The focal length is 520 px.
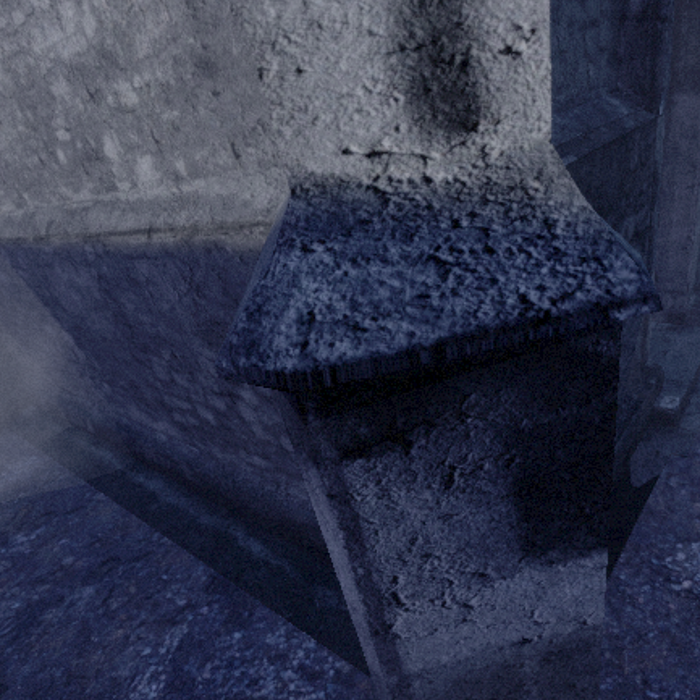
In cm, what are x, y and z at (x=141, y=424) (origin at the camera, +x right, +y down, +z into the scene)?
(-200, 75, 514)

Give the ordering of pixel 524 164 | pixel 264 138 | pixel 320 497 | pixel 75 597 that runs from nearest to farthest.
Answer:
pixel 524 164 < pixel 320 497 < pixel 264 138 < pixel 75 597

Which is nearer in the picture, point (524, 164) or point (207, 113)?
point (524, 164)

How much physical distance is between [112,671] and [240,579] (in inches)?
36.7

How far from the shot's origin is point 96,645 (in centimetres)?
349

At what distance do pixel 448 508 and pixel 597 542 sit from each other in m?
0.42

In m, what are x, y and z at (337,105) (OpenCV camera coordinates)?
(-0.02, -0.40, 0.90)

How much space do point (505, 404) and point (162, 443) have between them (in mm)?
4409

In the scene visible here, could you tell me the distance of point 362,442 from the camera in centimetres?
100

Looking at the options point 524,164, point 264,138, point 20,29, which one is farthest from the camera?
point 20,29

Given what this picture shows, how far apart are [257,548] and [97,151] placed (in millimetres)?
2884

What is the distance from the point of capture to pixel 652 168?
11.5 ft

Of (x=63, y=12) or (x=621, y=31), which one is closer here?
(x=63, y=12)

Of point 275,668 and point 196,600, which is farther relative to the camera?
point 196,600

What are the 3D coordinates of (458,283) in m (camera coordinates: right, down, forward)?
(0.18, -0.11, 0.86)

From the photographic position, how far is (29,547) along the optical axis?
467cm

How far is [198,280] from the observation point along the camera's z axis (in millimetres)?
2926

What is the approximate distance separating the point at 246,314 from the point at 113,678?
3.41 metres

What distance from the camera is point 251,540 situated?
4003 mm

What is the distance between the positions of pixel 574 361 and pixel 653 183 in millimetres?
3340

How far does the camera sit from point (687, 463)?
3710mm

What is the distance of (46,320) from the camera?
5.29 m

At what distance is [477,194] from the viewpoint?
0.92m
